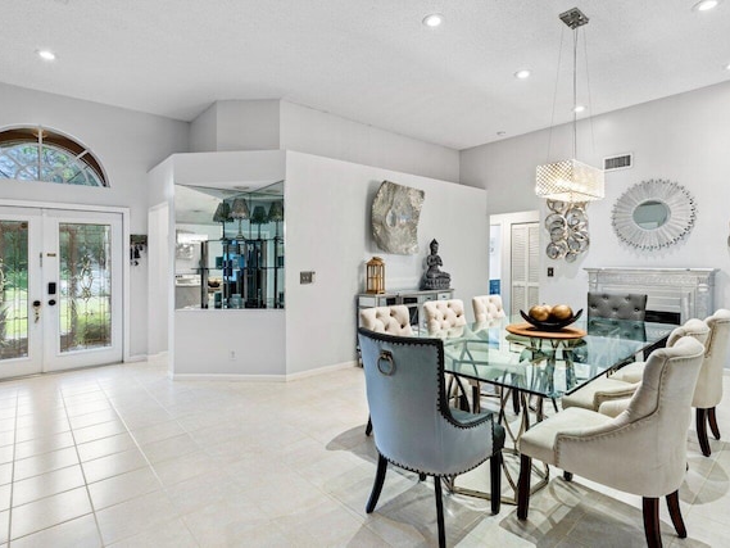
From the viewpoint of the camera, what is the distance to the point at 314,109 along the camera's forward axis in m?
5.44

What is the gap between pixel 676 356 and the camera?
172 centimetres

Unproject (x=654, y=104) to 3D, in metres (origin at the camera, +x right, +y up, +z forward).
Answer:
(3.58, 2.09, 5.24)

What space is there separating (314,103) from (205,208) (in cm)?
188

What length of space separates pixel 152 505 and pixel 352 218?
3.65 meters

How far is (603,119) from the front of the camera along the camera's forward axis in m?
5.68

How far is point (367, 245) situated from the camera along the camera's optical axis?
17.7 ft

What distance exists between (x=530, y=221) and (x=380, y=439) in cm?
556

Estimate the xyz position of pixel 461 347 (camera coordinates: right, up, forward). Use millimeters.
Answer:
(674, -513, 2962)

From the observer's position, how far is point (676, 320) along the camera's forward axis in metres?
4.96

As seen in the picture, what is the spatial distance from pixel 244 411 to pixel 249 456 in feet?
2.92

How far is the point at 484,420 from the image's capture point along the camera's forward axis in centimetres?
206

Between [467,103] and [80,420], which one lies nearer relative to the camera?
[80,420]

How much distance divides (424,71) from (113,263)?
14.6 ft

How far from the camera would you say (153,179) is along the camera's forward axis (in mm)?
5417

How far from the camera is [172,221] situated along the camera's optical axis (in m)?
4.72

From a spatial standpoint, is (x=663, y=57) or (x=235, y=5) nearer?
(x=235, y=5)

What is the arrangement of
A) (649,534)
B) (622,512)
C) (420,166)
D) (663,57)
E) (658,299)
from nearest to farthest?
1. (649,534)
2. (622,512)
3. (663,57)
4. (658,299)
5. (420,166)

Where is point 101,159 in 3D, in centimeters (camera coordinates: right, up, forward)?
(-329, 143, 524)

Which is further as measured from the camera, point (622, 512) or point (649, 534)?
point (622, 512)

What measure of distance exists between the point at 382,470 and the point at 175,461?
58.8 inches

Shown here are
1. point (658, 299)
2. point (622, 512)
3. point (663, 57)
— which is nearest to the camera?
point (622, 512)

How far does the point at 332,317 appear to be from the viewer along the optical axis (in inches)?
198
